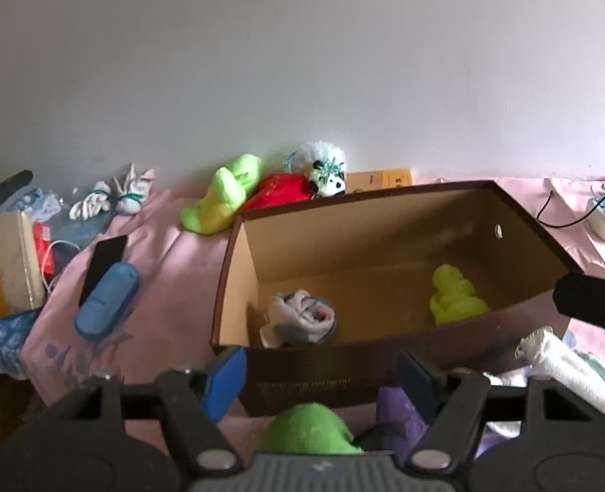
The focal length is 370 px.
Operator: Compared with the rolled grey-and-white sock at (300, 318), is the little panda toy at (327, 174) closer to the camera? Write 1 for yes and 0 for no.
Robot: 0
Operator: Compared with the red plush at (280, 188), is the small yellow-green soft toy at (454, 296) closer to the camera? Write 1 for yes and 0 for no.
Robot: 1
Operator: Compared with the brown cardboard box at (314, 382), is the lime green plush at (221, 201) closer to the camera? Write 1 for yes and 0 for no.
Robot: 0
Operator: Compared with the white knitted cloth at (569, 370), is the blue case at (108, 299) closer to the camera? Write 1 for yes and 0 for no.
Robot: 0
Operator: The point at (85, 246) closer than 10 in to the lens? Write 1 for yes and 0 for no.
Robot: 0
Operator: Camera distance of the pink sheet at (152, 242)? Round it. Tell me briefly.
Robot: The pink sheet at (152, 242) has a depth from the camera of 63 cm.
